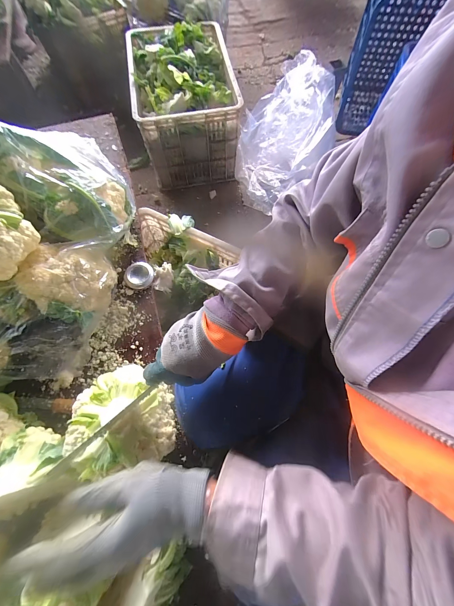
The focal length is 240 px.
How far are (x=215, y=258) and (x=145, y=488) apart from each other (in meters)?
0.51

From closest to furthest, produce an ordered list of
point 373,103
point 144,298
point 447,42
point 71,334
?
point 447,42, point 71,334, point 144,298, point 373,103

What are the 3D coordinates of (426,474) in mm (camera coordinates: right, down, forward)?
(128, 110, 154)

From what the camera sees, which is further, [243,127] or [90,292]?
[243,127]

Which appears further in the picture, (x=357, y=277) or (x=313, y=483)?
(x=313, y=483)

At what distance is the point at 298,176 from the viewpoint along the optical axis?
805 millimetres

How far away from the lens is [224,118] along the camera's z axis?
0.82 meters

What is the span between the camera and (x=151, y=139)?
0.84 metres

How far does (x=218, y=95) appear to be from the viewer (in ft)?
2.88

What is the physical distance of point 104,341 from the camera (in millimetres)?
501

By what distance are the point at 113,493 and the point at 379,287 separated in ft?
0.98

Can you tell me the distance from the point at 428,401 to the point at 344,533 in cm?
15.0

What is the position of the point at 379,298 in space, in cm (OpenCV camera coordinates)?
(11.9, -0.4, 18.8)

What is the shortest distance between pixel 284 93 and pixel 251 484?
1154 mm

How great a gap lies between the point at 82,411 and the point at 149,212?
0.49 meters

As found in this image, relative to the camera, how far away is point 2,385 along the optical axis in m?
0.43

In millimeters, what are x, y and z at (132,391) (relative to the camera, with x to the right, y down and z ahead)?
(-148, 139, 377)

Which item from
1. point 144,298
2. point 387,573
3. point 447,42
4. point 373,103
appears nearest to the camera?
point 447,42

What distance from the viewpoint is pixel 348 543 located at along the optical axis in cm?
21.0

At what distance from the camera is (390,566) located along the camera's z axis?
204 millimetres

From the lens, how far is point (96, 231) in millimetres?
464

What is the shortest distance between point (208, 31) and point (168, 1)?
28.8 cm

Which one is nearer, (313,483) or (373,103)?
(313,483)
